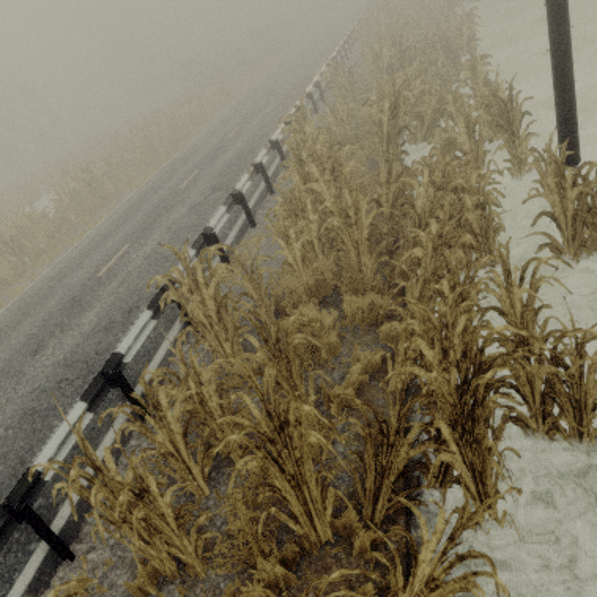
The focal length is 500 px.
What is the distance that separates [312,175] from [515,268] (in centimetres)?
427

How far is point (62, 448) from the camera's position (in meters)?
5.52

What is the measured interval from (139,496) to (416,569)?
2137 mm

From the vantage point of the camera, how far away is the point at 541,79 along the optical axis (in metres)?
15.6

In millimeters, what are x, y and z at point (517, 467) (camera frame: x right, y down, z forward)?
(2011, 1587, 4974)

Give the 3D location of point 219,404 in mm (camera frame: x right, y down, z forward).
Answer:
(-854, 1110, 5199)

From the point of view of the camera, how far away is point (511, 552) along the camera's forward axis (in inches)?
170

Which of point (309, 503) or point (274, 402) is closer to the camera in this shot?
point (274, 402)

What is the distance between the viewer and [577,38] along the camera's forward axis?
1785 centimetres

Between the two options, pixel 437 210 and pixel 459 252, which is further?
pixel 437 210

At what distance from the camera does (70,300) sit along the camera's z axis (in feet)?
37.2

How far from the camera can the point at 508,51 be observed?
20.1 m

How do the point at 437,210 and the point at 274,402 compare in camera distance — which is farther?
the point at 437,210

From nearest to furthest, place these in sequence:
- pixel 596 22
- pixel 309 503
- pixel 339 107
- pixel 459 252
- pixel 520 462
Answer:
1. pixel 309 503
2. pixel 520 462
3. pixel 459 252
4. pixel 339 107
5. pixel 596 22

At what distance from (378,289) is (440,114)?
282 inches

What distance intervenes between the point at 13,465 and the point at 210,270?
383 cm

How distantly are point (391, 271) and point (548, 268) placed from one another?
82.6 inches

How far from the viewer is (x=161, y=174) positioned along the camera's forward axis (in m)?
21.2

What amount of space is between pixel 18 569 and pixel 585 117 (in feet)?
44.0

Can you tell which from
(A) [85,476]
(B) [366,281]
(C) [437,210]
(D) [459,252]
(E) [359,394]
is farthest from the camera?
(C) [437,210]
